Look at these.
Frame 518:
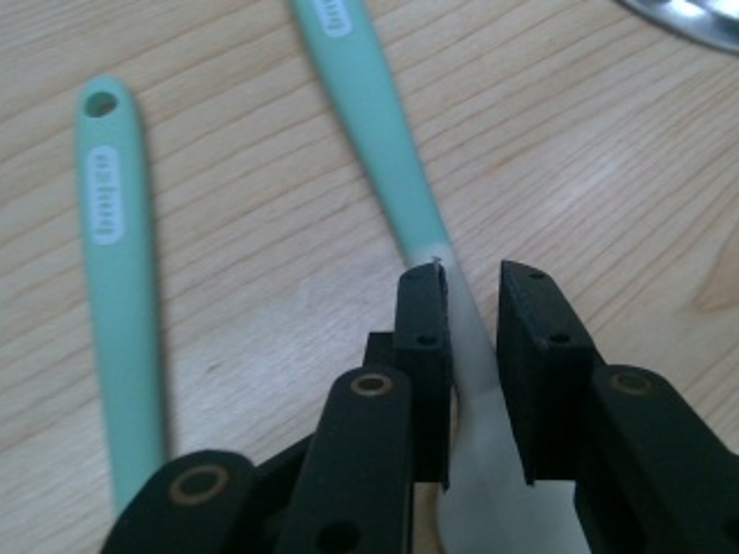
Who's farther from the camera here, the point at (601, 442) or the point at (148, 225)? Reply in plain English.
Between the point at (148, 225) and the point at (601, 442), the one that lies farther from the camera is the point at (148, 225).
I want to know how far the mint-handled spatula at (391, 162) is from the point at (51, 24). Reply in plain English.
Taking depth into account, the mint-handled spatula at (391, 162) and the point at (51, 24) are 10.1 centimeters apart.
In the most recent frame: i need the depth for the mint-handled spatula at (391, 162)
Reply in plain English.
Measured from the camera, the mint-handled spatula at (391, 162) is 12.0 centimeters away.
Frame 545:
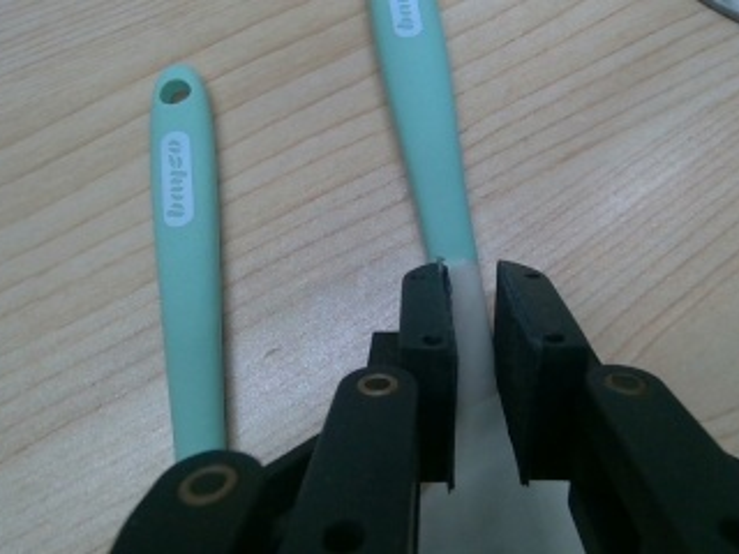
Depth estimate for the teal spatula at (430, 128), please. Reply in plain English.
By my estimate, the teal spatula at (430, 128) is 10.3 centimeters from the camera.
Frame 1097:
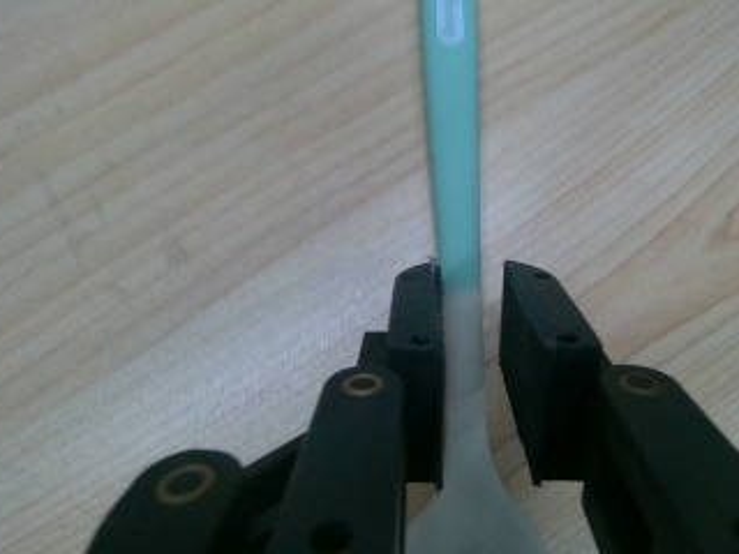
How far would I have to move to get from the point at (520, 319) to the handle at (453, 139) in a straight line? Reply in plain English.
The point at (520, 319) and the handle at (453, 139) sit about 4.8 centimeters from each other.
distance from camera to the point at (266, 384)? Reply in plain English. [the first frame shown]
The estimated depth of the point at (266, 384) from the camera is 11.3 centimeters.
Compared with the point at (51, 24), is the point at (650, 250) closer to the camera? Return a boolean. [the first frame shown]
True
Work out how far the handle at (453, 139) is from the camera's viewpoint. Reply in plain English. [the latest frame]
The handle at (453, 139) sits 11.0 centimeters from the camera.
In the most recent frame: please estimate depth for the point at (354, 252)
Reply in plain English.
From the lens, the point at (354, 252) is about 12.3 centimeters away.
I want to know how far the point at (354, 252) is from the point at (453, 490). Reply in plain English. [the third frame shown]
Measured point to point, the point at (354, 252) and the point at (453, 490) are 5.9 centimeters apart.
